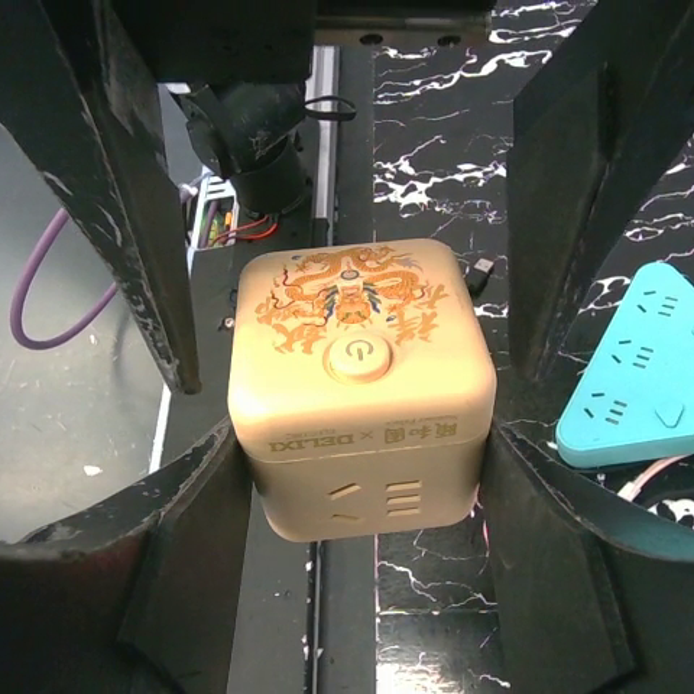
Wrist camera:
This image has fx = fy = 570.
### What would you say the width of the cube socket seen at (363,375) is?
approx. 55 millimeters

### Distance between the teal power strip seen at (675,383) and the cube socket seen at (363,375) please
approx. 291 millimeters

### farther from camera: the cube socket seen at (363,375) or the teal power strip seen at (675,383)?
the teal power strip

